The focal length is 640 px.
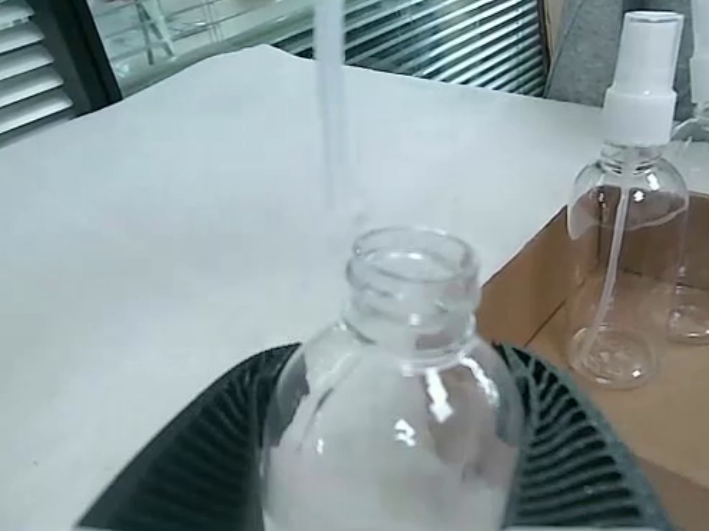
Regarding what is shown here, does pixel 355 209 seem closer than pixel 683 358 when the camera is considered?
No

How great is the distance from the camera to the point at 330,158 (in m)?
0.53

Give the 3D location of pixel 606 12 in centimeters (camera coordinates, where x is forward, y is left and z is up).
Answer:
(47.8, -19.1, 19.2)

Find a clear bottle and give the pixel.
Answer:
[387, 415]

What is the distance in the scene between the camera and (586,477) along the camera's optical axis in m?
0.09

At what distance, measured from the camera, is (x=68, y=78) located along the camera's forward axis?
764mm

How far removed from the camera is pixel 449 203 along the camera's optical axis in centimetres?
44.5

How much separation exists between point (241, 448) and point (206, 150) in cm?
51.3

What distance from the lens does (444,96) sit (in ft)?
1.99

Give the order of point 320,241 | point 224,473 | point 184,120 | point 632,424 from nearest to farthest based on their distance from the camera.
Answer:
point 224,473, point 632,424, point 320,241, point 184,120

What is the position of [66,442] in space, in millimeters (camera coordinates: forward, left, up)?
(321, 138, -85)

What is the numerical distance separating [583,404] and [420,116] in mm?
502

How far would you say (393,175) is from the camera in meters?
0.49

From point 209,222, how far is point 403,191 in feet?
0.47

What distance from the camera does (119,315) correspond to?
397 mm

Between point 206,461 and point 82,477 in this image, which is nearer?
point 206,461

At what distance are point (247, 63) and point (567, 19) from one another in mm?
407

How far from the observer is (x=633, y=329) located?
294 mm
